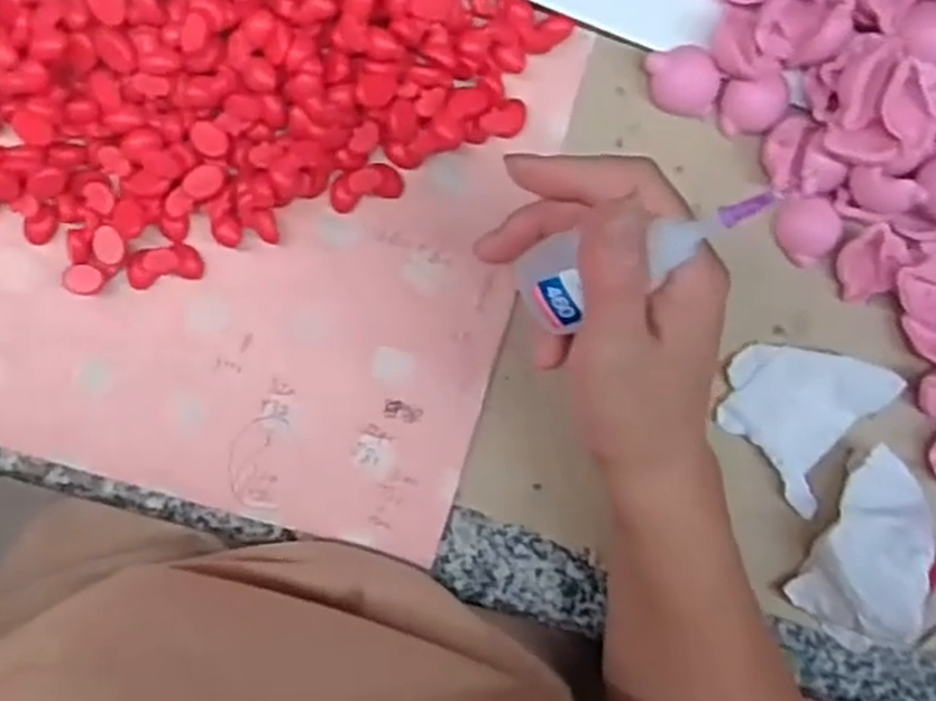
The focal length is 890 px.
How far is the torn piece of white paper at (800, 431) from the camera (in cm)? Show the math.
Endpoints: (891, 370), (791, 508)
Physical span ≈ 7.7 cm
Span in the image = √((891 − 791)² + (508 − 370)²) = 170 px
Depth = focal length × physical span ÷ span in the image = 890 × 7.7 ÷ 170 = 40.3 cm
